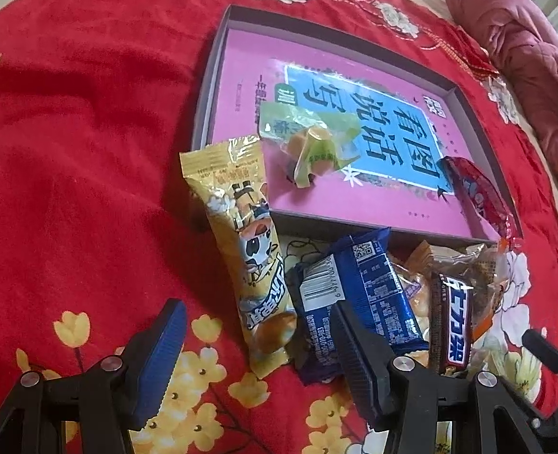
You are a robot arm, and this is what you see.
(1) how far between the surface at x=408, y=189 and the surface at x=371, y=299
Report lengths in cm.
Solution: 12.5 cm.
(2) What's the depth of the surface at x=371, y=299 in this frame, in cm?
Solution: 13.8 cm.
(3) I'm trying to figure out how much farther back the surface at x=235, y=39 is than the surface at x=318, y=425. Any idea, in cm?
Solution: 10.8 cm.
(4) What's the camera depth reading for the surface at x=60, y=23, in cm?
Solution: 17.8 cm.
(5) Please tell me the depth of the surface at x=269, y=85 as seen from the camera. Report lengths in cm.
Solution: 22.7 cm.
